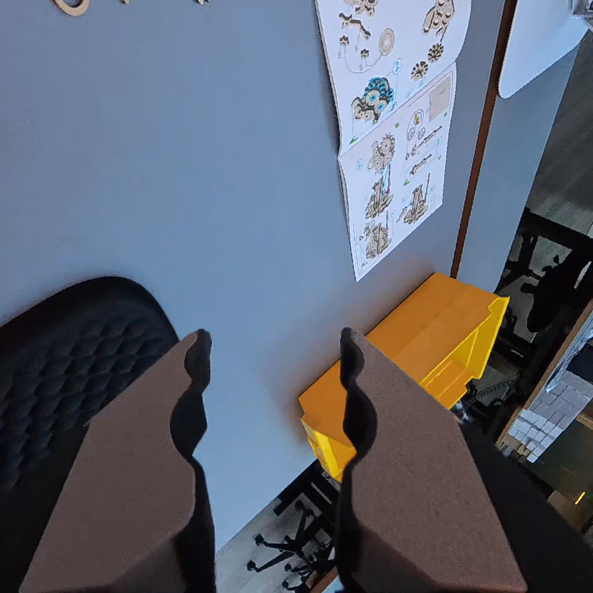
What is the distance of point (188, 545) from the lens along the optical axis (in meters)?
0.064

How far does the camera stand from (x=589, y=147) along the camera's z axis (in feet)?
10.721

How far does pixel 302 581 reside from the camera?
3487mm

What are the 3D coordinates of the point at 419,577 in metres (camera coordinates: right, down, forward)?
(0.018, 0.042, 0.058)

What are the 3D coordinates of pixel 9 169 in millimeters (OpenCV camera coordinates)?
(-138, -57, 214)

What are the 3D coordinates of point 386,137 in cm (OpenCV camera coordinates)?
(7.3, -12.5, 39.6)

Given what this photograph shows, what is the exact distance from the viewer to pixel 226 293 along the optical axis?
0.355m

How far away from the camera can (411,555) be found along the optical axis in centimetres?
6.1

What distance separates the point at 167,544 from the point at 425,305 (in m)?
0.551

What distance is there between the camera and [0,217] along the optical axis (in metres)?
0.219

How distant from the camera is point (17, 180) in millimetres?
218

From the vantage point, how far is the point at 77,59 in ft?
0.712

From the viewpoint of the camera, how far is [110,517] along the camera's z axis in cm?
6.6
